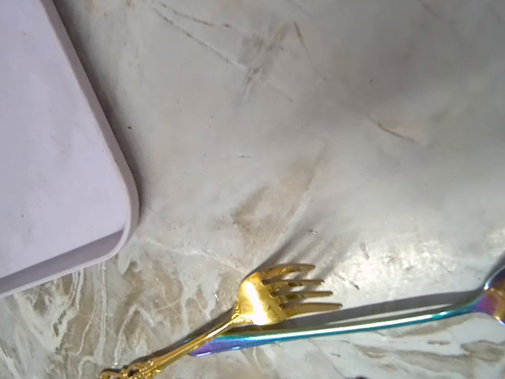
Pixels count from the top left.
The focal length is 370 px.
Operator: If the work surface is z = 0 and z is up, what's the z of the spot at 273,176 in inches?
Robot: 0.0 inches.
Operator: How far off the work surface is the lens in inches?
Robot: 6.0 inches.
